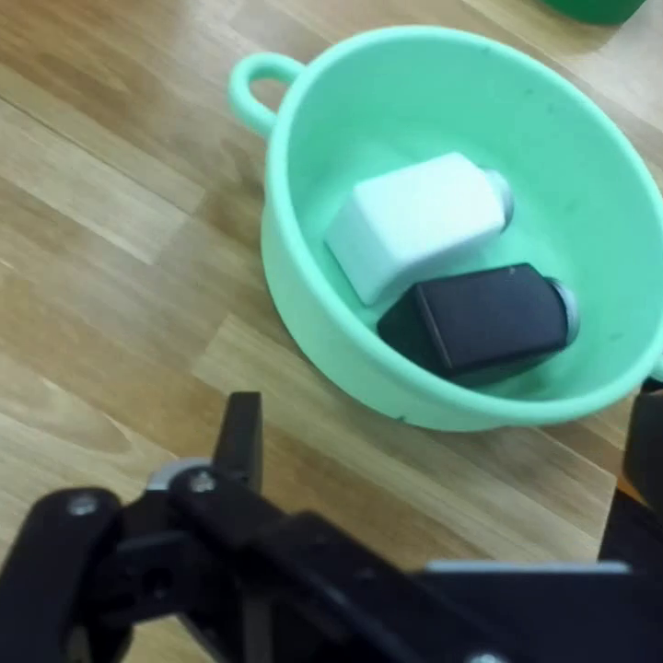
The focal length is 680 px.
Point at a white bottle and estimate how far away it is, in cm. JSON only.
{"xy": [423, 213], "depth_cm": 24.1}
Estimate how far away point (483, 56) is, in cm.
26.7
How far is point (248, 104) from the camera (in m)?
0.232
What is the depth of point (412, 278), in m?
0.247
